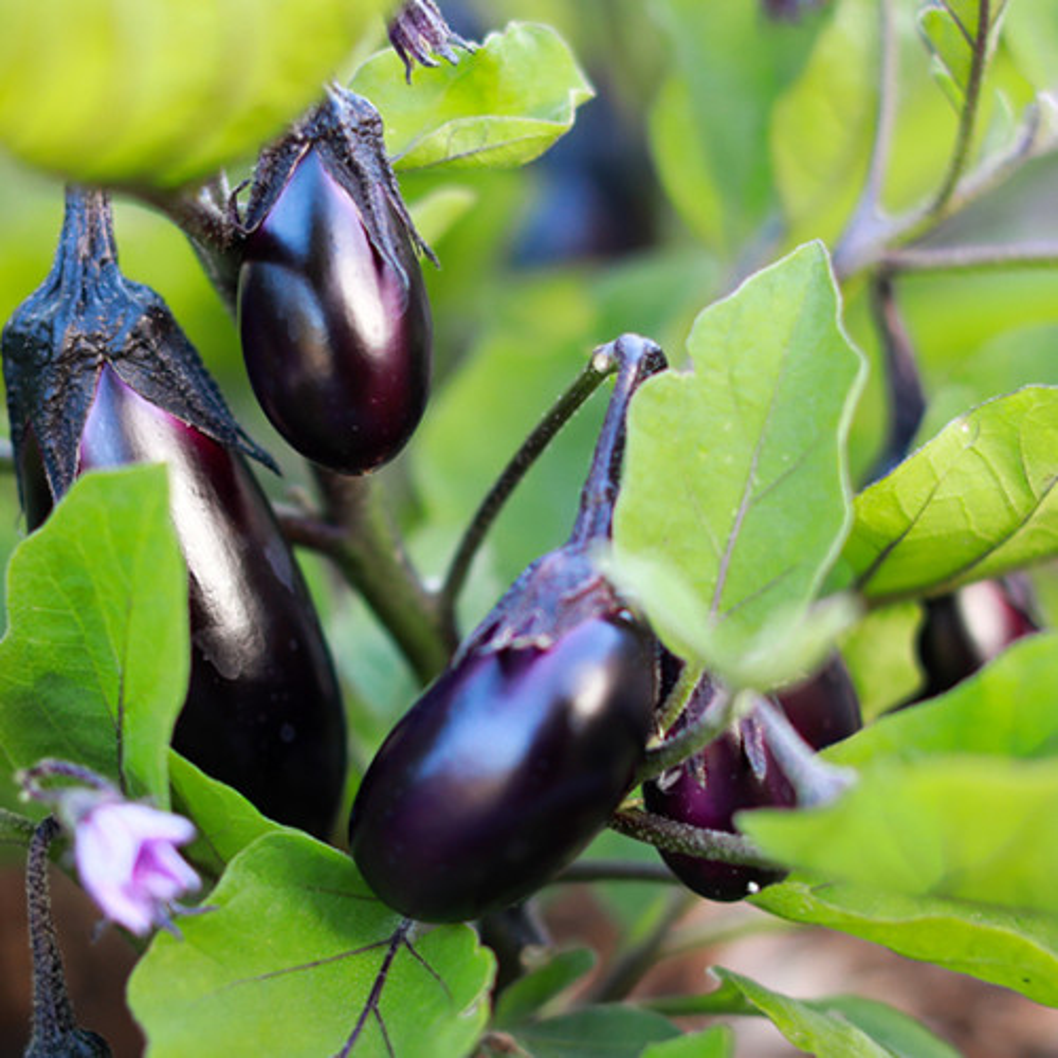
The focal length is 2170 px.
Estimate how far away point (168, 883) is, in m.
0.369
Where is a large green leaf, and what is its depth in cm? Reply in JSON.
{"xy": [745, 455], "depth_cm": 38.1}
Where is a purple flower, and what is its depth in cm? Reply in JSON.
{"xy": [117, 845], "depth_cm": 36.6}
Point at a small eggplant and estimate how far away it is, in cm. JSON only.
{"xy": [519, 726], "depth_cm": 36.1}
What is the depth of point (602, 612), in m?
0.370
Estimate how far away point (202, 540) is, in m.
0.409
